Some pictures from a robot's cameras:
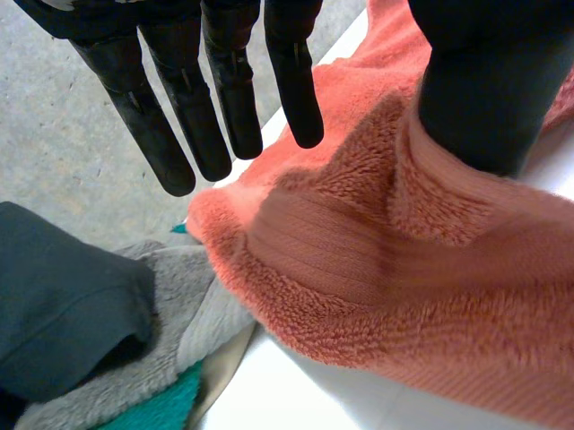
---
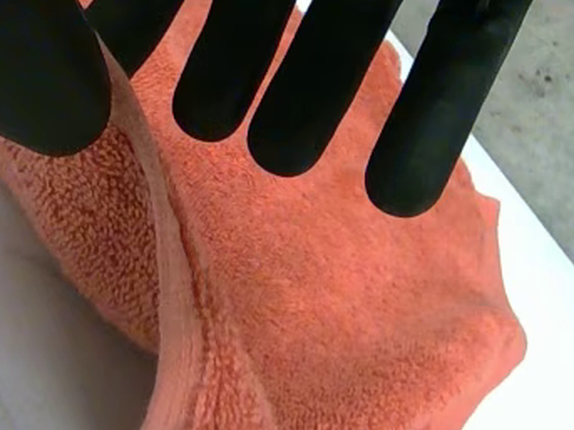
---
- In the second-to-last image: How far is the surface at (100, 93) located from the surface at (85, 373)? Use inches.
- distance from the surface at (100, 93) to the surface at (85, 373) is roughly 19.4 inches
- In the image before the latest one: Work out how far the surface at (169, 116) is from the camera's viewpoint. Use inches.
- Relative to the camera, the surface at (169, 116) sits at a depth of 22.9 inches.
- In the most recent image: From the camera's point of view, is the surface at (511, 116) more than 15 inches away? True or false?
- true
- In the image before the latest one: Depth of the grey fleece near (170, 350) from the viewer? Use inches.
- The distance from the camera to the grey fleece near (170, 350) is 6.9 inches.
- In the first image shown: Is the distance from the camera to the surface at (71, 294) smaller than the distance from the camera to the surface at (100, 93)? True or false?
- true
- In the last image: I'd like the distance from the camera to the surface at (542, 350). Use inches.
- The surface at (542, 350) is at a depth of 17.8 inches.
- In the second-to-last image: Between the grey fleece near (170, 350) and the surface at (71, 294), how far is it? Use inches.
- The distance of the surface at (71, 294) from the grey fleece near (170, 350) is about 2.4 inches.
